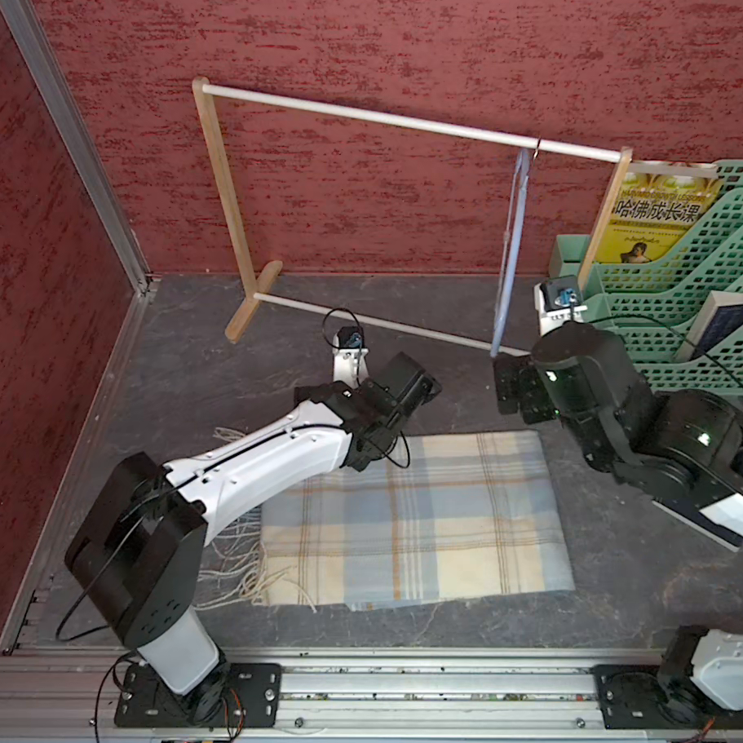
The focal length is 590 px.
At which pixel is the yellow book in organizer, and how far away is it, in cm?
(637, 232), 111.3 cm
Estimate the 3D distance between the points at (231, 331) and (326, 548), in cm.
47.1
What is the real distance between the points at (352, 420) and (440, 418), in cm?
44.4
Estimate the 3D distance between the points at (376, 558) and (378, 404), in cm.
30.6
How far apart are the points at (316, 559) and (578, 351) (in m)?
0.555
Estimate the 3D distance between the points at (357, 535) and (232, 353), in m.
0.432
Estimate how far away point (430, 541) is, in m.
0.868
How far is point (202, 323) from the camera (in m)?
1.158
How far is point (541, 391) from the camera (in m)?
0.592
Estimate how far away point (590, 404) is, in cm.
47.5
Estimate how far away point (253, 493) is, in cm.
51.3
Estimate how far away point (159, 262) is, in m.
1.248
